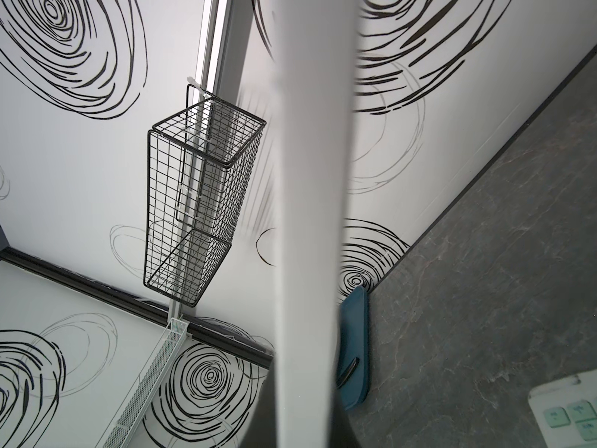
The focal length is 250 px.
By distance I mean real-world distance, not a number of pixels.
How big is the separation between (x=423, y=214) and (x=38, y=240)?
99.8 centimetres

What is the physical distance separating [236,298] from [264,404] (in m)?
0.697

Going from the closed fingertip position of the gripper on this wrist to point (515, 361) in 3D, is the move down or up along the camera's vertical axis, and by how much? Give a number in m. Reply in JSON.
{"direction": "down", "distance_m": 0.061}

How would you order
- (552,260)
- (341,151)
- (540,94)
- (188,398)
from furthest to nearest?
(188,398) → (540,94) → (552,260) → (341,151)

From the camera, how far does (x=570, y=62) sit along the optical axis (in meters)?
0.296

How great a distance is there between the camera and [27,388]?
585mm

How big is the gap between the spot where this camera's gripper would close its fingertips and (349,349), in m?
0.461

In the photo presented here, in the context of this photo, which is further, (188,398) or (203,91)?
(188,398)

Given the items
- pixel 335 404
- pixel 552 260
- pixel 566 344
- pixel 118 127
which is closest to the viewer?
pixel 335 404

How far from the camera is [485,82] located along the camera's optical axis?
328 millimetres

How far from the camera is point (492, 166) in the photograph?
335 millimetres

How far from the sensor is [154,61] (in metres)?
0.388

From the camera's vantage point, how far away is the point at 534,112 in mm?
325

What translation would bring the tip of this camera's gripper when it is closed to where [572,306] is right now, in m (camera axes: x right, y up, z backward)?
(0.214, -0.010, -0.101)

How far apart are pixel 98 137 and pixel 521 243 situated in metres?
0.680

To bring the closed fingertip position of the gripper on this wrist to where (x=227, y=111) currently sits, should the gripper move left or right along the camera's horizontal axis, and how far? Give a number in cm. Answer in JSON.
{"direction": "left", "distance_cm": 10.8}

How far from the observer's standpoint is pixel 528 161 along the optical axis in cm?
28.6

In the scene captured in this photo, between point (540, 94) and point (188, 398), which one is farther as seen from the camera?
point (188, 398)

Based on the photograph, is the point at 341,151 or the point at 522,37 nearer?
the point at 341,151

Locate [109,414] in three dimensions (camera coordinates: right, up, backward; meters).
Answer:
(-0.459, -0.432, -0.607)

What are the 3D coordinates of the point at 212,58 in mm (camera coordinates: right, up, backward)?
(-119, 213, -344)

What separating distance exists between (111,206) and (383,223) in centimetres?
61.0

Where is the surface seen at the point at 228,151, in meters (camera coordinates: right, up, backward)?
(-0.120, 0.116, -0.428)

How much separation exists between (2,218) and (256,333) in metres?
0.766

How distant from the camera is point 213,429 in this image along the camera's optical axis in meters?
0.666

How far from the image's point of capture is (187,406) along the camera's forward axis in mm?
677

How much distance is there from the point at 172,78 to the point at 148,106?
0.073 meters
